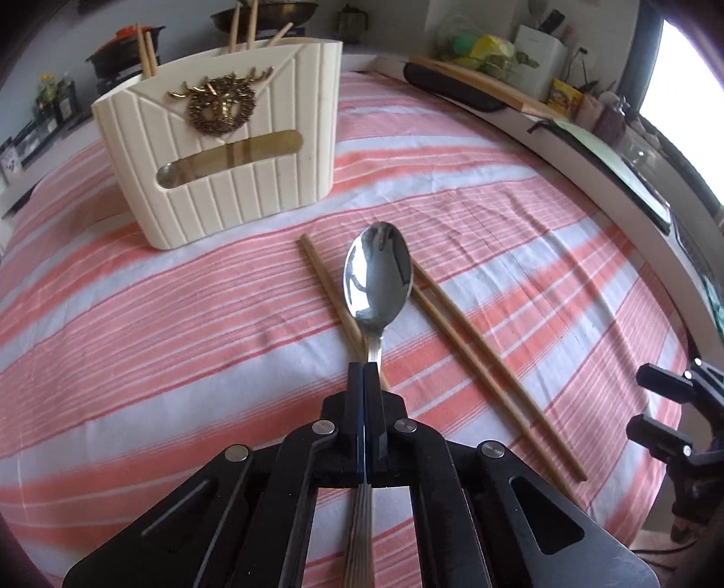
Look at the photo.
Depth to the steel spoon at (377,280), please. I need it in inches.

6.2

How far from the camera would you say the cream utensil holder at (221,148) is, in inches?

5.3

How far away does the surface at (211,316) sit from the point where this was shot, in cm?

14.6

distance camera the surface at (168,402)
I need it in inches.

4.6

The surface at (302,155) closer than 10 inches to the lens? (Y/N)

Y

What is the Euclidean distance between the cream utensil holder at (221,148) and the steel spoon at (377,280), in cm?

12.4

